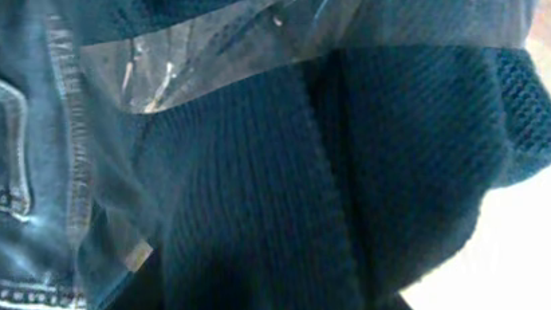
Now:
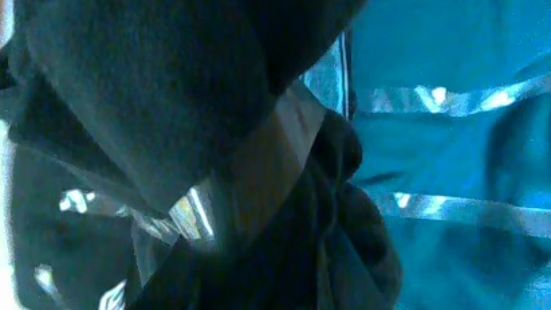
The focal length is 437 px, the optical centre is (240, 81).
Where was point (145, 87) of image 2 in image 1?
moved
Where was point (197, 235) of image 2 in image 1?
moved
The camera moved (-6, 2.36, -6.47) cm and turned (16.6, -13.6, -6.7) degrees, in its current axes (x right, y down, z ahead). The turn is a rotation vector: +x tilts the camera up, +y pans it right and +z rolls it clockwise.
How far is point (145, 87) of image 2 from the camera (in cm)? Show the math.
Same point in image 1: it moved, so can't triangulate
Estimated depth ≈ 6.5 cm
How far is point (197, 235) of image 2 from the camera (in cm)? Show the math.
Same point in image 1: it moved, so can't triangulate
Estimated depth ≈ 6.8 cm
